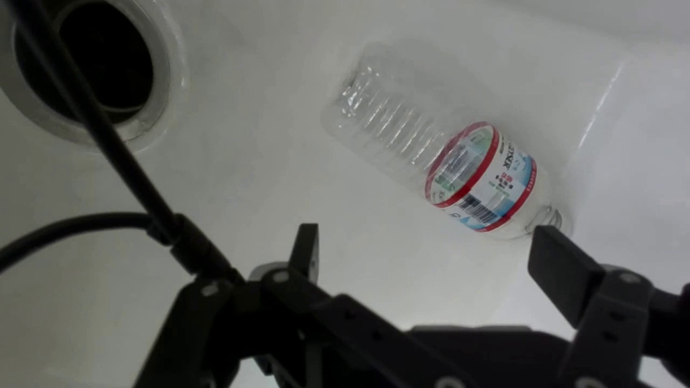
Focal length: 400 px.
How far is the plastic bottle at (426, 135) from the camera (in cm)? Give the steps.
Real size ≈ 19.1 cm
Edge pixels: (346, 80), (560, 228)
Apparent size = √((560 - 346)² + (228 - 80)²) = 260 px
Depth = focal length × real size / apparent size = 400 × 19.1 / 260 = 29.4 cm
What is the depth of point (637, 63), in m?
0.285
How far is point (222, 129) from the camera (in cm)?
28.9
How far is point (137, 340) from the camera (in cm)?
35.0
